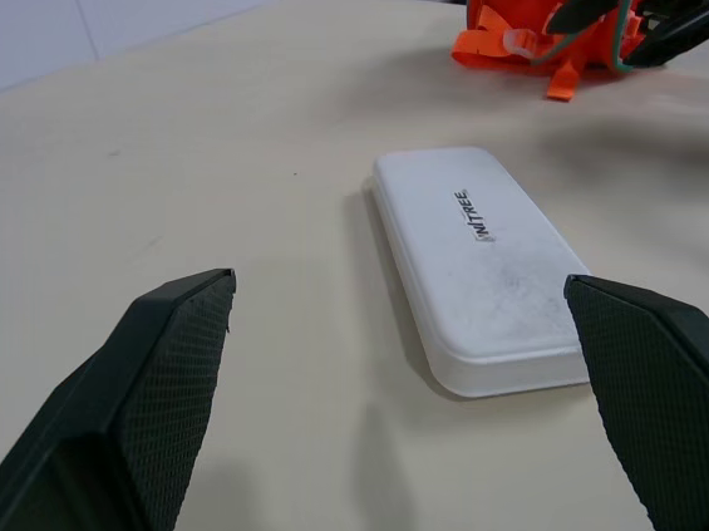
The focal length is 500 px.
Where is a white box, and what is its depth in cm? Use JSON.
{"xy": [487, 256], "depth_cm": 23.0}
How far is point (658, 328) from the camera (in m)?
0.072
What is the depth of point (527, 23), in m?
0.519
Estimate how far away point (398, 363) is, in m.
0.227
